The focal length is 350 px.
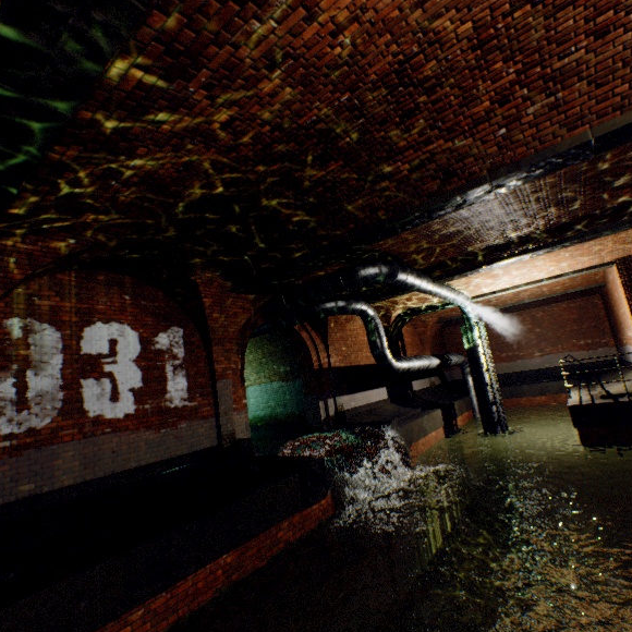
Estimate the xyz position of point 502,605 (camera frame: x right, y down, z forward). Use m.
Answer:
(5.29, 8.16, 9.50)

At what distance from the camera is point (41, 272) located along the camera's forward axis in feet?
20.8

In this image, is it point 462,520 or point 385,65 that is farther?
point 462,520

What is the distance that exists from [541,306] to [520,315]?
4.14ft

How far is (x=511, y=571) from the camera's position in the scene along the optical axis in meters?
10.9

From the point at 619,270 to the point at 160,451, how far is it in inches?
590

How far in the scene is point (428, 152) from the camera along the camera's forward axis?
4.79 m

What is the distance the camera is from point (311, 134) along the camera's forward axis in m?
4.36

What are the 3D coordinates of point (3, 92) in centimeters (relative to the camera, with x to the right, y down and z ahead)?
(-239, -172, 280)

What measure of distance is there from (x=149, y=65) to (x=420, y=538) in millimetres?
12920

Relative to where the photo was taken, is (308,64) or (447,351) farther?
(447,351)

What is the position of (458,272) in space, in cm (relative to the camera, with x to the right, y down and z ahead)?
(423, -126, 1014)

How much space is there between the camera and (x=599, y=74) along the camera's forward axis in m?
3.77

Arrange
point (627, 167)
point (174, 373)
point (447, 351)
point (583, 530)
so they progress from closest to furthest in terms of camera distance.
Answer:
point (627, 167), point (174, 373), point (583, 530), point (447, 351)

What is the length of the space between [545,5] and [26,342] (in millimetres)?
8415

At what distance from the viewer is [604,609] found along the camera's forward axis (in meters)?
8.53

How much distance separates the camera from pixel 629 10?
3.20 m

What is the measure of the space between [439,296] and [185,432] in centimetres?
870

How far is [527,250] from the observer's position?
9.07 metres

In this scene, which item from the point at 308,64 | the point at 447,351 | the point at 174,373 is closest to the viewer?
the point at 308,64

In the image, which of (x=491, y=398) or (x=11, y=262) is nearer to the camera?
(x=11, y=262)

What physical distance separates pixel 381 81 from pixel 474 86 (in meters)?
1.10

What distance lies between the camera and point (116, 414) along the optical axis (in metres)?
7.05
